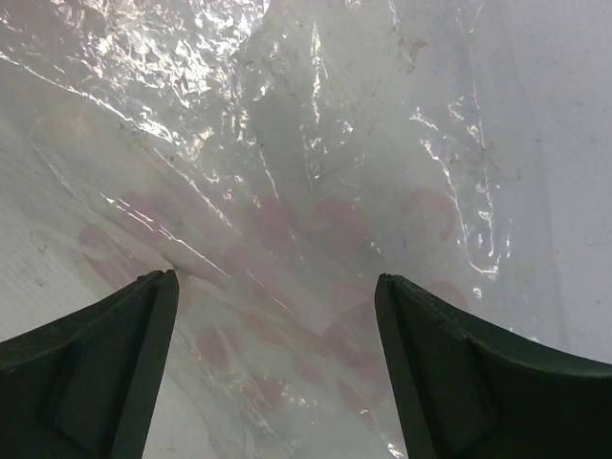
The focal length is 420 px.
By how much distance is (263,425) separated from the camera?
25.1 cm

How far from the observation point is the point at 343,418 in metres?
0.25

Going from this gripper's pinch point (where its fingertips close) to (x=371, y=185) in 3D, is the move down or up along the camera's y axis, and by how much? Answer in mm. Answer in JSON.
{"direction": "up", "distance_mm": 40}

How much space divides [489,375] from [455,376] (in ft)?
0.04

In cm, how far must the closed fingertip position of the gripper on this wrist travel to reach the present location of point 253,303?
8.3

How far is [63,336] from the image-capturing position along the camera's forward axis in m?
0.08

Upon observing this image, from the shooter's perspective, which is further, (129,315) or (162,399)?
(162,399)

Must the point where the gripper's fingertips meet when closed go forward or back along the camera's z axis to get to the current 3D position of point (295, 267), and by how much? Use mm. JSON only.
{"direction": "forward", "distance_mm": 72}

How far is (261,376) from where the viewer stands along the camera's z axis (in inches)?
9.48

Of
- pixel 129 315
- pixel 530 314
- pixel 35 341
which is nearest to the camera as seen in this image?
pixel 35 341

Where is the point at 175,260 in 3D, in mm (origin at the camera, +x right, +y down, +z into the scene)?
(-70, 17, 218)

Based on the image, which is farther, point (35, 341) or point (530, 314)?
point (530, 314)

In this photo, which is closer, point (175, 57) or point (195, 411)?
point (175, 57)

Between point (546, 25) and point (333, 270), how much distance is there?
0.15 metres

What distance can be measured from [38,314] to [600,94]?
31.0 cm

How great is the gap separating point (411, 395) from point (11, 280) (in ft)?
0.72

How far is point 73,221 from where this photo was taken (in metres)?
0.21

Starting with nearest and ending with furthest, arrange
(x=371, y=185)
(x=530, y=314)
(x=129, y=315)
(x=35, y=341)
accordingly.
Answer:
(x=35, y=341), (x=129, y=315), (x=371, y=185), (x=530, y=314)

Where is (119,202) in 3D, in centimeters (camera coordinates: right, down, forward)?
(-9.6, -1.4, 20.7)

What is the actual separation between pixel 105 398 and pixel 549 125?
21.5cm

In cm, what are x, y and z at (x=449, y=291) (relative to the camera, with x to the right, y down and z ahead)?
(7.7, 3.3, 22.8)

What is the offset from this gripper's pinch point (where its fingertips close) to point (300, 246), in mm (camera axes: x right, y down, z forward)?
(8, -9, 68)

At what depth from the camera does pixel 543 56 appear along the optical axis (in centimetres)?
19.4

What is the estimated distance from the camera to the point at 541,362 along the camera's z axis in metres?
0.07

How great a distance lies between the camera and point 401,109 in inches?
7.82

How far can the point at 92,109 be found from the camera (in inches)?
7.61

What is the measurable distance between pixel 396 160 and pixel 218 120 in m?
0.09
